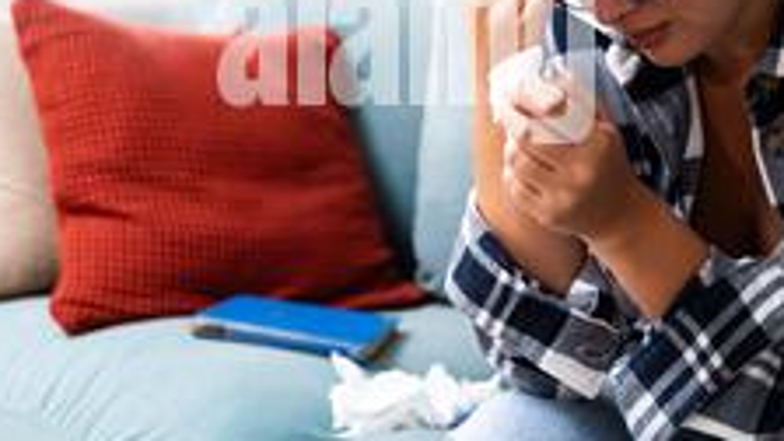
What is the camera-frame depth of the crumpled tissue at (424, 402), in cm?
140.3
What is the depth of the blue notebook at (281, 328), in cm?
158.1
